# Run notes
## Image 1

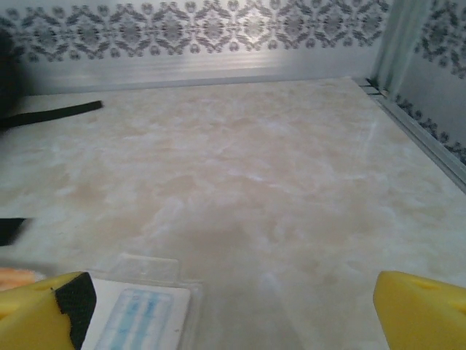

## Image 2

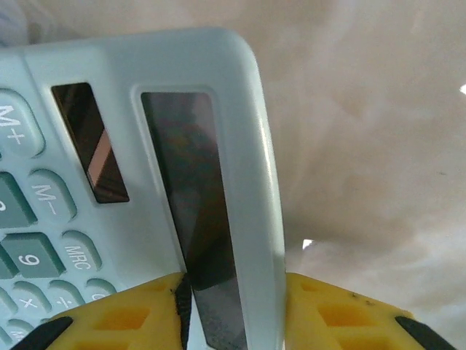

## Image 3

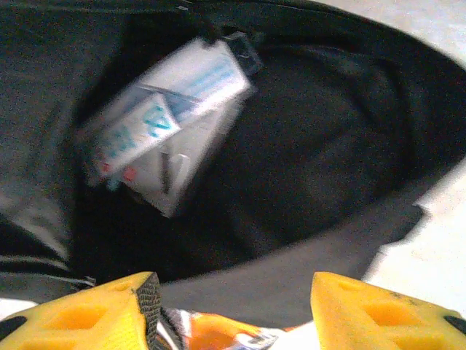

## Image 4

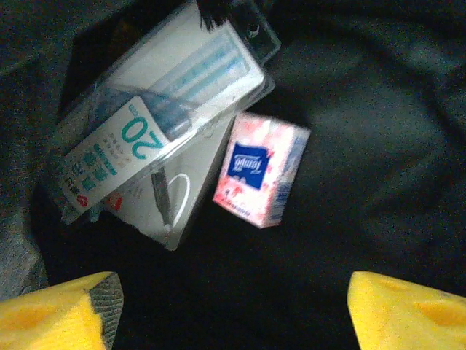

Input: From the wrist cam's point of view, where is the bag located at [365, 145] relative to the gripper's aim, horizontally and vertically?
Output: It needs 8.8 cm right and 0.9 cm up.
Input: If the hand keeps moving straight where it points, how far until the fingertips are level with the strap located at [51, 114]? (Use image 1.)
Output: 29.9 cm from the fingertips.
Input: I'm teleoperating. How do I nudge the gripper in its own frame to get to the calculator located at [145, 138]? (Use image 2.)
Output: I'd say 2.2 cm left, 5.0 cm up and 0.1 cm back.
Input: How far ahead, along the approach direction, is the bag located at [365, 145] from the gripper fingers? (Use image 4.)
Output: Close to 11.2 cm.
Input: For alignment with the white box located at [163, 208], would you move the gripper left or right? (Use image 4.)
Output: Left, judging by the image.
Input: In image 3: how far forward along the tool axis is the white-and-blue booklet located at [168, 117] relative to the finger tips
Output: Around 26.3 cm forward.
